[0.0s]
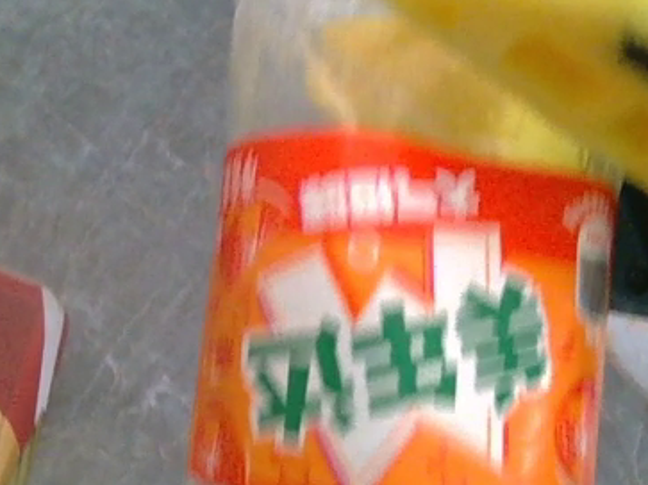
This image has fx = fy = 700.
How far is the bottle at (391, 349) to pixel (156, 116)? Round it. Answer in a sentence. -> It comes to 47cm.
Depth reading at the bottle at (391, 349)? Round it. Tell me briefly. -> Close to 7cm.
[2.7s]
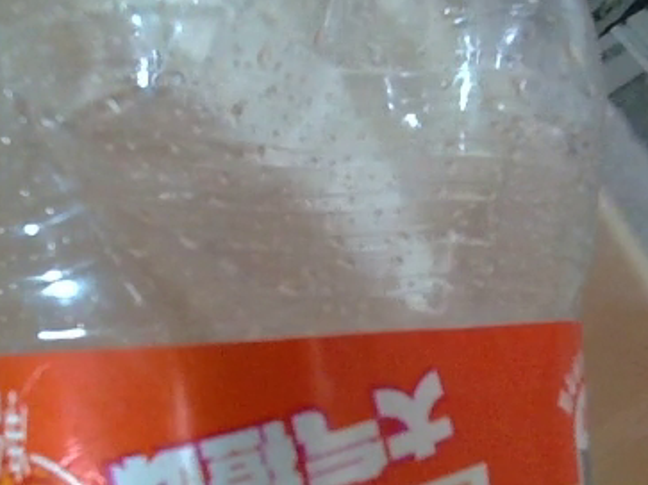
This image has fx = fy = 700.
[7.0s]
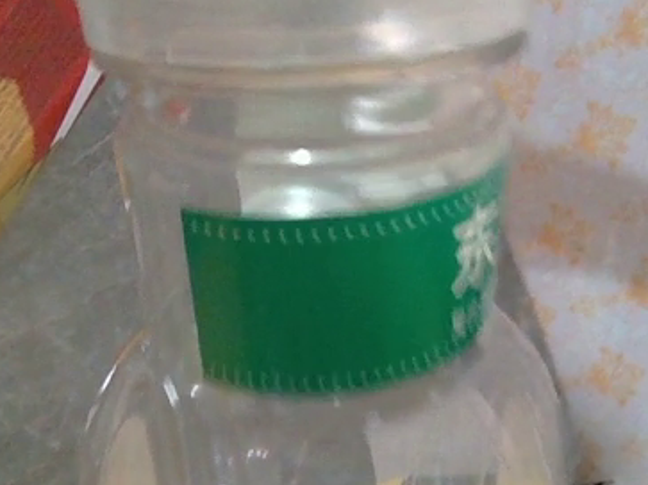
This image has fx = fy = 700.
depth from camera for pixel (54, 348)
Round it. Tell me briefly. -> Estimated at 32cm.
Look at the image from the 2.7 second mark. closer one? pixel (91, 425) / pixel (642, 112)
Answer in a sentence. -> Pixel (91, 425) is in front.
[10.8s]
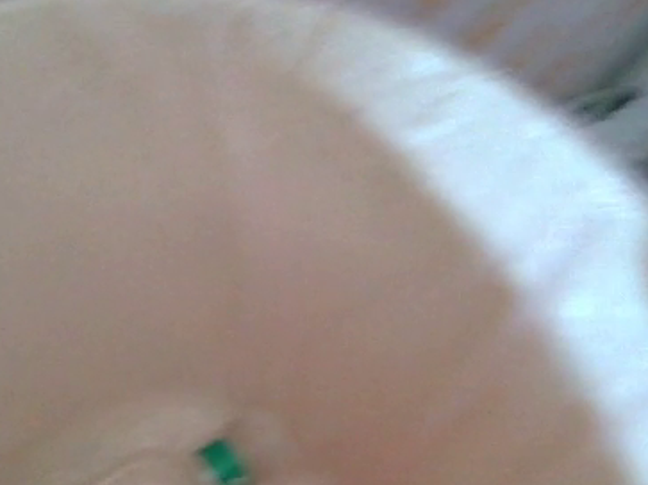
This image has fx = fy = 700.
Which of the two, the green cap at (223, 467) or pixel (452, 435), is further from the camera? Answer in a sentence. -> The green cap at (223, 467), it's more distant.
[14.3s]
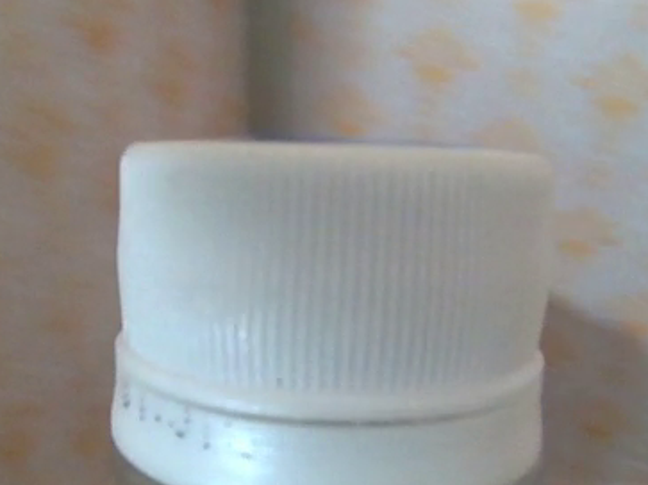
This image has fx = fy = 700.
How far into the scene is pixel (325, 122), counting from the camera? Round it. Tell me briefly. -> Looks like 65cm.
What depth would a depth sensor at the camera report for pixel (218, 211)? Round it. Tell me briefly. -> Somewhere near 7cm.
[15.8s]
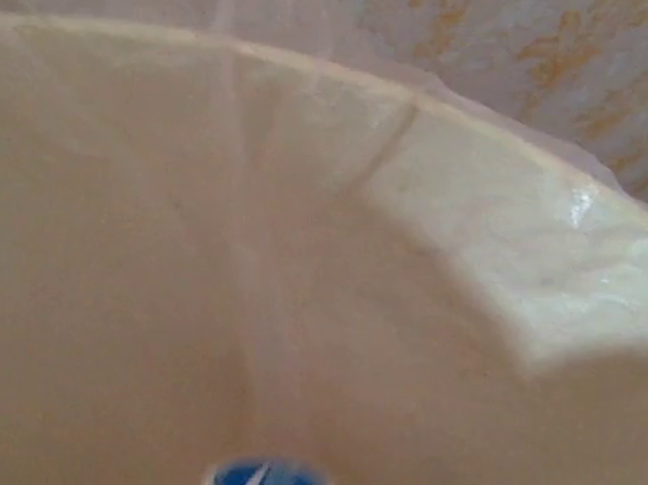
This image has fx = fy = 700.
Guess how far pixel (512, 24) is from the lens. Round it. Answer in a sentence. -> Pixel (512, 24) sits about 22cm away.
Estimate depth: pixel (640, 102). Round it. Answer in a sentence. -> It's roughly 34cm from the lens.
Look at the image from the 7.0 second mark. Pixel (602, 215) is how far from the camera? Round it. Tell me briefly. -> About 63cm from the camera.
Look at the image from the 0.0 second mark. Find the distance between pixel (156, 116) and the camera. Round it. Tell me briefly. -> Depth: 51cm.
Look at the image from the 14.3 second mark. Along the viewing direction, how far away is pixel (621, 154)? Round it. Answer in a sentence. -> It's roughly 56cm from the lens.
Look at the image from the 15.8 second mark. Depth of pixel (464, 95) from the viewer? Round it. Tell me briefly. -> Roughly 24cm.
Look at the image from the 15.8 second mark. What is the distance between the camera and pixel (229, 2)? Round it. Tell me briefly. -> About 15cm from the camera.
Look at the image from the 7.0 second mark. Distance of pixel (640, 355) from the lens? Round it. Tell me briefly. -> Depth: 63cm.
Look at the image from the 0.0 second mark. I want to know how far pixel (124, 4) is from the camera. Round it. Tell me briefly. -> About 57cm.
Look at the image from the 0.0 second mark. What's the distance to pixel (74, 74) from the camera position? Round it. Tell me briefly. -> Around 50cm.
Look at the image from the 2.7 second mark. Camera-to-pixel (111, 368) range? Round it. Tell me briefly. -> 4cm, roughly.
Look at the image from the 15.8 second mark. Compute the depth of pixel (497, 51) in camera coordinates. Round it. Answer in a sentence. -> It's 23cm away.
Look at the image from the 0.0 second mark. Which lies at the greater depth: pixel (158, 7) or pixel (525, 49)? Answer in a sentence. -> It would be pixel (158, 7).
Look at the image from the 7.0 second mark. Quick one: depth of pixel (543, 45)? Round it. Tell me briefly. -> Maybe 64cm.
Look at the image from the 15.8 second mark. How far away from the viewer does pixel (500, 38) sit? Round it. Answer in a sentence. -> I'd estimate 22cm.
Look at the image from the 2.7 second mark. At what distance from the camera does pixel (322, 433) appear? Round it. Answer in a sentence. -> It's roughly 3cm from the lens.
